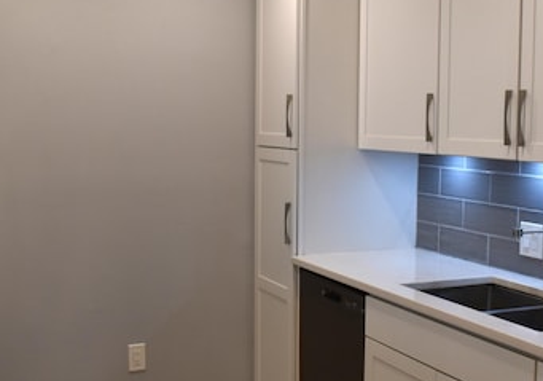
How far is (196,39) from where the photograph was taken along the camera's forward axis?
370 cm

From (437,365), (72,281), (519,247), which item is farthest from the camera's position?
(72,281)

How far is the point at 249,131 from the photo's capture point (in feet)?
12.5

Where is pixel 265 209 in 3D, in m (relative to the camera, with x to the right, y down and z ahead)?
(-0.03, 0.08, 3.73)

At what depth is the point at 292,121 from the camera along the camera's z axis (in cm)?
345

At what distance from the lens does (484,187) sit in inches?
127

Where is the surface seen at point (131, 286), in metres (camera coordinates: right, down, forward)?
(-0.60, 0.41, 3.68)

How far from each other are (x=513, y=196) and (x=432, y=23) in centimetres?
69

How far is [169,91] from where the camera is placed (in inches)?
145

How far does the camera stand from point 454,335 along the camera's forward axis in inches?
96.8

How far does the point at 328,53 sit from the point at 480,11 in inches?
31.2

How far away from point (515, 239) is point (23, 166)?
6.37 feet

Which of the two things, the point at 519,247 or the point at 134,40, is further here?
the point at 134,40

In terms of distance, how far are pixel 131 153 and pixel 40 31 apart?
62cm

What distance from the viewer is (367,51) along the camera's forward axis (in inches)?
134

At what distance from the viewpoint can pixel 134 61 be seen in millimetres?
3609

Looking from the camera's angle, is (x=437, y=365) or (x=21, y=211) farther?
(x=21, y=211)

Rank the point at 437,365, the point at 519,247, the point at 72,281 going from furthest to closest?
the point at 72,281
the point at 519,247
the point at 437,365

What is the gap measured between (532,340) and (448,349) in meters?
0.40

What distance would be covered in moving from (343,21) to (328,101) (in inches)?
12.7

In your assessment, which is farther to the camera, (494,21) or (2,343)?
(2,343)

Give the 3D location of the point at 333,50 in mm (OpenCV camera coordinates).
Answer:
(249, -561, 3431)

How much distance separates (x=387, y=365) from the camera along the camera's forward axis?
2.82 metres
